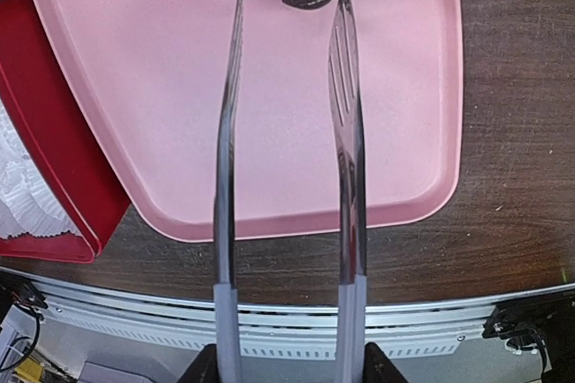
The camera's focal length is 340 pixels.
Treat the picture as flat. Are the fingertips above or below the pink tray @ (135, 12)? Below
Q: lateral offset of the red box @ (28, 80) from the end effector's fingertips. Left by 14.8 cm
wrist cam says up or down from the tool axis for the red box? Up
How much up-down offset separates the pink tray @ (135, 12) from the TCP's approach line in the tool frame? Up by 10.6 cm
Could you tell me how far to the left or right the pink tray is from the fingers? Left by 8.4 cm
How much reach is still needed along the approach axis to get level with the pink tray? Around 11.8 cm
